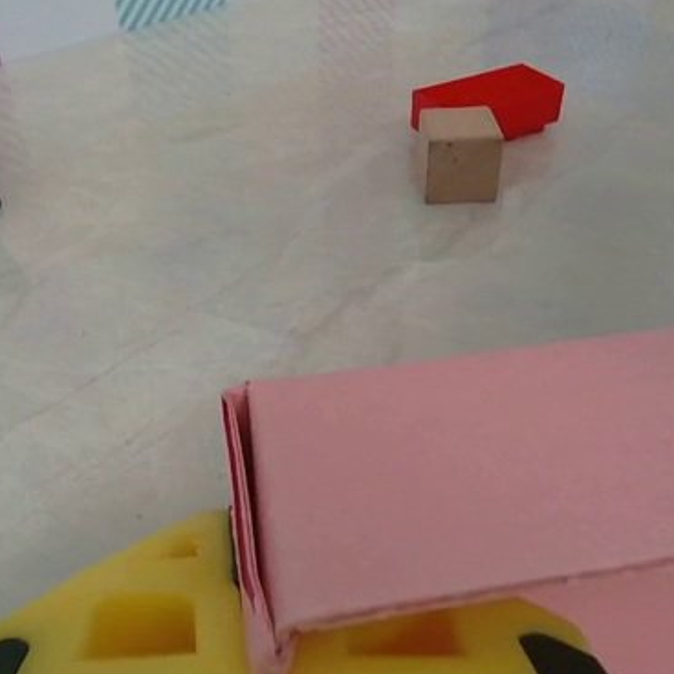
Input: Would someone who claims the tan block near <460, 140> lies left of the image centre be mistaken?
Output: Yes.
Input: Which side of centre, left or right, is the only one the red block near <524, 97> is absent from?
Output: Left.
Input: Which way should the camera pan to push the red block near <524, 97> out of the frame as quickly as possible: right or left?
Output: Left.
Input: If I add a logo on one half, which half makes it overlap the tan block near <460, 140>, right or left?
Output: Right.
